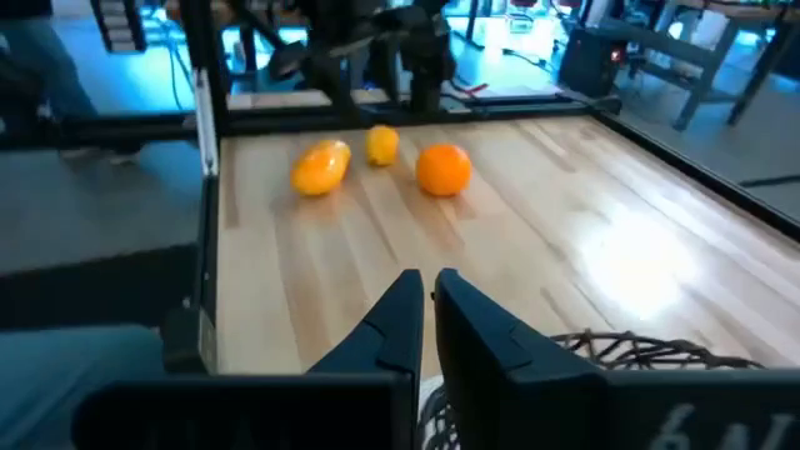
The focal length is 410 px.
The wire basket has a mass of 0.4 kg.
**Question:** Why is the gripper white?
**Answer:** It isn't white; it's black.

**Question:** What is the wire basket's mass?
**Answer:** 0.4 kg

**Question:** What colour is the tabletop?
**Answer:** Light wood brown.

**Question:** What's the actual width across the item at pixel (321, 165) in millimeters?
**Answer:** about 61 mm

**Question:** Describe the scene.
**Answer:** A black gripper reaches over a light wooden table with three yellow and orange fruit-like objects near its far end. A dark wire basket sits close to the gripper, and bright light reflects off the table's right side. Behind the table is a cluttered room with robotic equipment and another bench.

